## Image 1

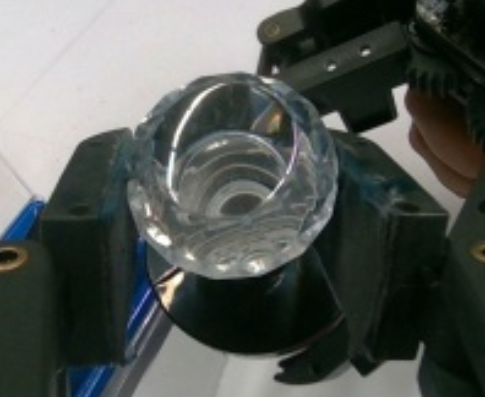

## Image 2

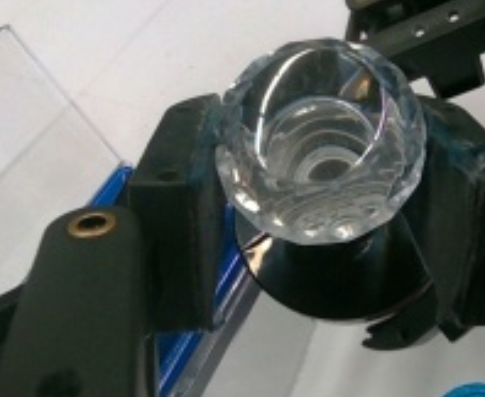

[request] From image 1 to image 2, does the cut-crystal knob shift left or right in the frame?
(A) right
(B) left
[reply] A
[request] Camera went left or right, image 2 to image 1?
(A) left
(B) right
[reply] B
